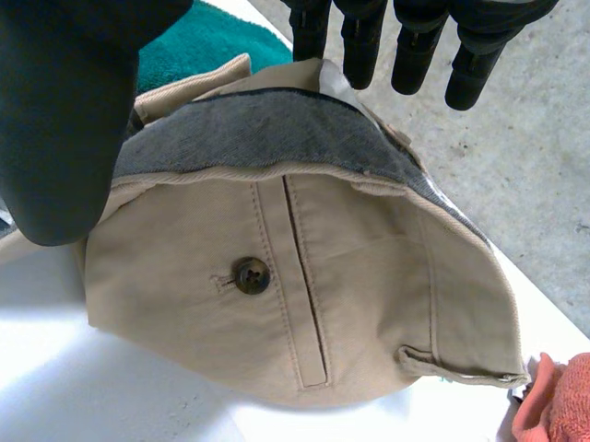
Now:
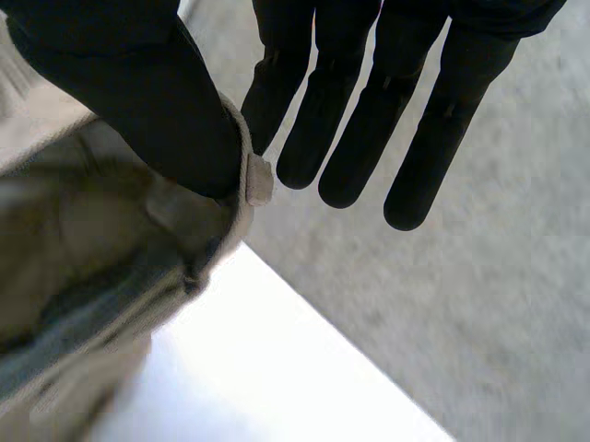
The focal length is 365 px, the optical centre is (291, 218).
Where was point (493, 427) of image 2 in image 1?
[578, 268]
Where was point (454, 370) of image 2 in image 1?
[546, 208]
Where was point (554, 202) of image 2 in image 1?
out of view
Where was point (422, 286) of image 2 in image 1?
[529, 110]
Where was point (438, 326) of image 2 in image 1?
[538, 158]
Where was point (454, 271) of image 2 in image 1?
[580, 89]
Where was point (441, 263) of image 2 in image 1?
[562, 80]
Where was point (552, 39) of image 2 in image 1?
out of view
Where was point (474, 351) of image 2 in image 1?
[578, 187]
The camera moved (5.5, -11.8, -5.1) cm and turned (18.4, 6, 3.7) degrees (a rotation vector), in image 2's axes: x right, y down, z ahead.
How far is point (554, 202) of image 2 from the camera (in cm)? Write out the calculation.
Same point in image 1: out of view, so can't triangulate
Depth by eye ≈ 54.3 cm
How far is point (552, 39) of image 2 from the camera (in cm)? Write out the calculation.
Same point in image 1: out of view, so can't triangulate
Depth by eye ≈ 53.6 cm
